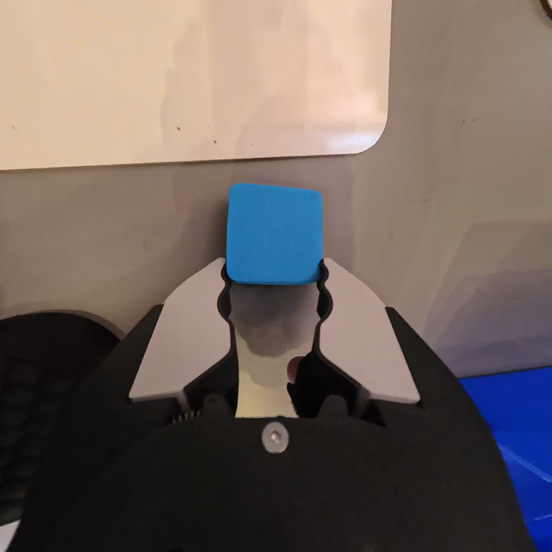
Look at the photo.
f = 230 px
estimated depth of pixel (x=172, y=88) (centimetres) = 12.1
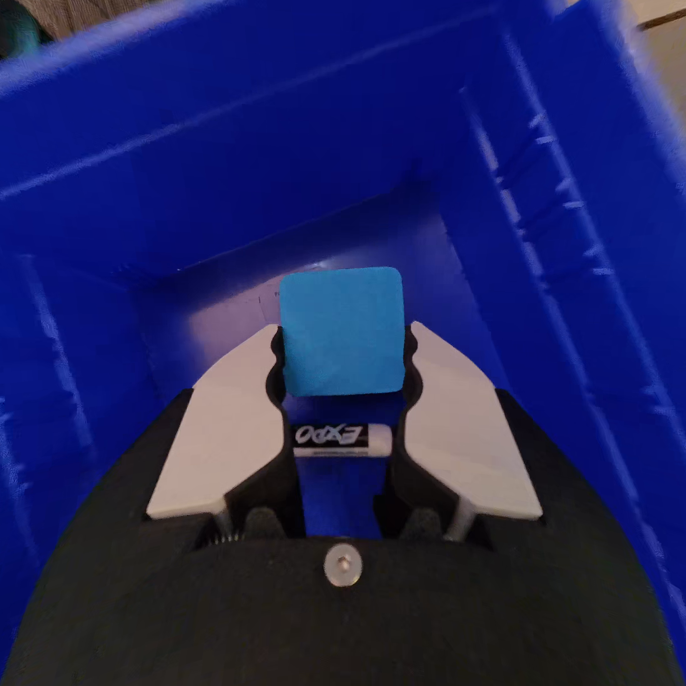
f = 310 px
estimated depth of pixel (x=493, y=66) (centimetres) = 11.4
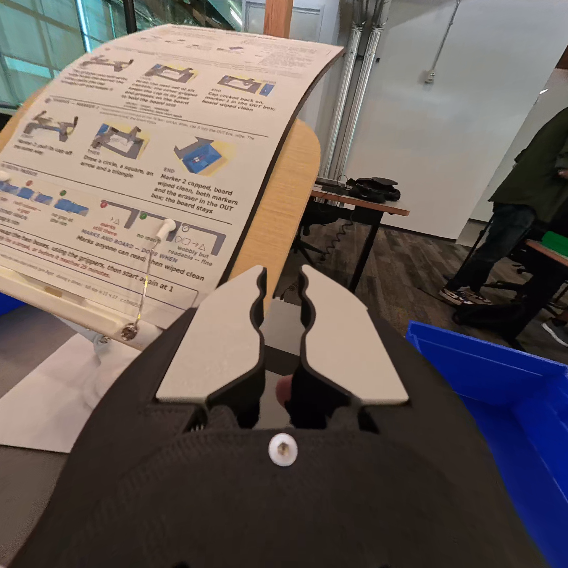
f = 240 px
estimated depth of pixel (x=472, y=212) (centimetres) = 386.7
